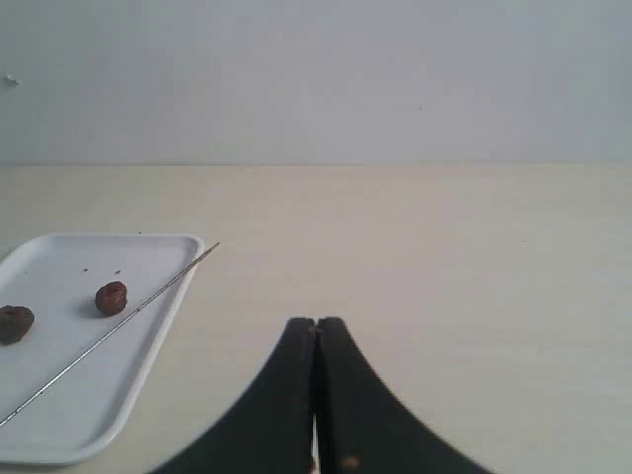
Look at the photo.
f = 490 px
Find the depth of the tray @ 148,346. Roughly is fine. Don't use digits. Thirty-nine centimetres
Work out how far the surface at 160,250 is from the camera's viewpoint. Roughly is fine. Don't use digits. Fifty-one centimetres
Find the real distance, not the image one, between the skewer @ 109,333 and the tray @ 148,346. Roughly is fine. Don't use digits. Four centimetres
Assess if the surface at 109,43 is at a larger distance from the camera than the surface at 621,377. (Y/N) Y
